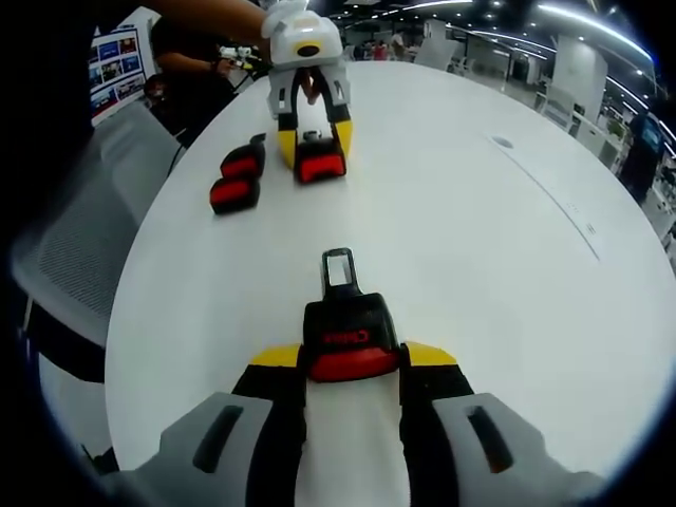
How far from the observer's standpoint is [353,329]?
111 mm

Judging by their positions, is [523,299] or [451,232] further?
[451,232]

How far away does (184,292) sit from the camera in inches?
6.28

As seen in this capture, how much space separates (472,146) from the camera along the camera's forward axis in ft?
0.908

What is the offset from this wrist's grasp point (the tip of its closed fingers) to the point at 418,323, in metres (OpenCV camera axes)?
(0.044, -0.014, 0.007)

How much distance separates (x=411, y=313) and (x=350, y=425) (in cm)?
8.1

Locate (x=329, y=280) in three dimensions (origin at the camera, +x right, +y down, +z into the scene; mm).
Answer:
(-10, 20, 147)

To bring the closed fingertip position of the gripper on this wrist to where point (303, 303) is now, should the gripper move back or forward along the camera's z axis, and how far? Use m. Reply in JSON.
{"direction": "forward", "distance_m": 0.023}

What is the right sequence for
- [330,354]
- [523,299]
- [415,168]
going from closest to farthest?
[330,354] → [523,299] → [415,168]

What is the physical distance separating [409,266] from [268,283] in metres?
0.105

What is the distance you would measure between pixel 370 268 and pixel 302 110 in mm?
430

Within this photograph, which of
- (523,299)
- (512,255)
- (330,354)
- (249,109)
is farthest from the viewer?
(249,109)

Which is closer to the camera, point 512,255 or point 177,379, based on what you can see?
point 177,379

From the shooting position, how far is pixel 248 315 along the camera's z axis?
14.5 centimetres

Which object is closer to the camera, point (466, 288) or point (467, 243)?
point (466, 288)

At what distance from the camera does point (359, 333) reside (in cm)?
10.9

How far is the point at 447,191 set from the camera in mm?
210

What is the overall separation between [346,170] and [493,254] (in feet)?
0.578

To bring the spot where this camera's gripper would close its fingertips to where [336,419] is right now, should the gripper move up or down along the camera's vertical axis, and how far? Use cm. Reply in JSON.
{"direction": "down", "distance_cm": 3.5}

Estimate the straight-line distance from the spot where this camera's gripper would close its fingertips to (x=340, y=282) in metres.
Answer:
0.047

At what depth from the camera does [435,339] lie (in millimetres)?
124

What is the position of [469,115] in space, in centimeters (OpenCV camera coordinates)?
(27.9, -30.0, 37.6)

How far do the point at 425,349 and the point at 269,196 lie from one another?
0.673 feet

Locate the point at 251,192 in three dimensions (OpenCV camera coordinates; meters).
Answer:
(-0.094, -0.058, 0.209)

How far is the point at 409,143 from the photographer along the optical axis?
11.02 inches

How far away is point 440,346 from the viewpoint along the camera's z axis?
121 millimetres

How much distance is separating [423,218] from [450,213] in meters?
0.030
